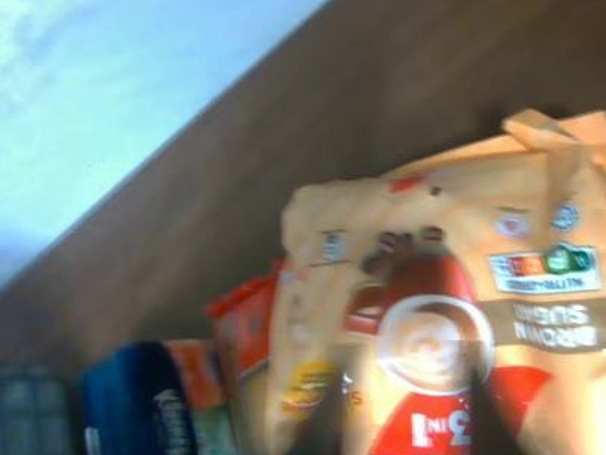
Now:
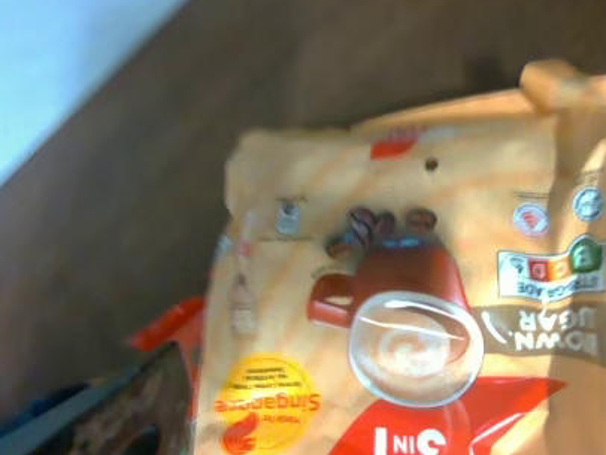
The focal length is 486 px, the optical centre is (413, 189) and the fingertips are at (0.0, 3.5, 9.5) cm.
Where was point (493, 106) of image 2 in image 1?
[490, 148]
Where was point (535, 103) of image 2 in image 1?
[524, 143]
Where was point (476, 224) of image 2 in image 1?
[479, 237]
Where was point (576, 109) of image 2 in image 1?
[555, 146]
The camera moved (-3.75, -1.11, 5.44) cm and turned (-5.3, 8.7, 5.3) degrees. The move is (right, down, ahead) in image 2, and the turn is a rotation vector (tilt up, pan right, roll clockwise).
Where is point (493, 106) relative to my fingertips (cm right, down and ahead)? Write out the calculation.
Match in image 1: (490, 148)
Lens distortion: small
Without the rotation = (490, 148) rotated by (5.3, -8.7, -5.3) degrees = (410, 99)
Shift in x = 410 - 493 = -83 px
Pixels from centre = 410 - 413 = -3 px
Depth = (focal length * move right - pixels from centre * move ahead) / shift = (486 * (-3.75) - (-3) * 5.44) / (-83) = (-1822.5 - (-16.32)) / (-83) = -1806.18 / (-83) = 21.8 cm
Right of the camera = (x - centre x) * depth / focal length = (493 - 413) * 21.8 / 486 = 3.6 cm
Down from the camera = (y - centre y) * depth / focal length = (106 - 189) * 21.8 / 486 = -3.7 cm
From the fingertips = (right, down, depth) - fingertips = (3.6, -3.7, 21.8) - (0.0, 3.5, 9.5) = (3.6, -7.2, 12.3) cm
Between the fingers? no
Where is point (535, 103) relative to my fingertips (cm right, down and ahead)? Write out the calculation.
Match in image 1: (524, 143)
Lens distortion: small
Without the rotation = (524, 143) rotated by (5.3, -8.7, -5.3) degrees = (443, 92)
Shift in x = 443 - 535 = -92 px
Pixels from centre = 443 - 413 = 30 px
Depth = (focal length * move right - pixels from centre * move ahead) / shift = (486 * (-3.75) - 30 * 5.44) / (-92) = (-1822.5 - 163.2) / (-92) = -1985.7 / (-92) = 21.6 cm
Right of the camera = (x - centre x) * depth / focal length = (535 - 413) * 21.6 / 486 = 5.4 cm
Down from the camera = (y - centre y) * depth / focal length = (103 - 189) * 21.6 / 486 = -3.8 cm
From the fingertips = (right, down, depth) - fingertips = (5.4, -3.8, 21.6) - (0.0, 3.5, 9.5) = (5.4, -7.3, 12.1) cm
Between the fingers? no
